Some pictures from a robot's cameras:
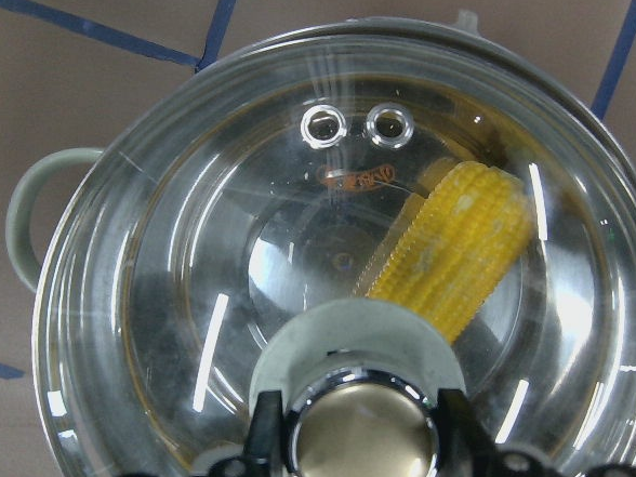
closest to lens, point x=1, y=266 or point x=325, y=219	point x=325, y=219
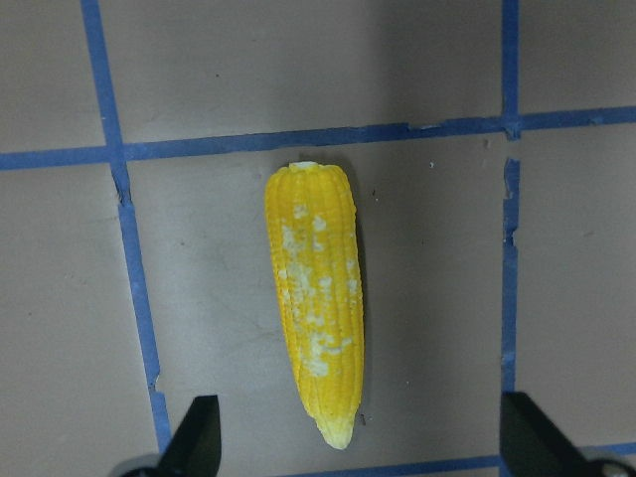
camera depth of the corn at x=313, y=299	24.7 cm
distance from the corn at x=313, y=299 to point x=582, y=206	17.8 cm
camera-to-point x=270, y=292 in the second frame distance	29.0 cm
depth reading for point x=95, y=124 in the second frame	26.1 cm
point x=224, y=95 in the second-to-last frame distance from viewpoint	20.2 cm
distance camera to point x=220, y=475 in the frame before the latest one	10.9 cm
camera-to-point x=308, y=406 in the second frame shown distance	27.3 cm
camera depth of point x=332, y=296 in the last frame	24.9 cm
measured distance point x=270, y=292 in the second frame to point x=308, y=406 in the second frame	7.2 cm
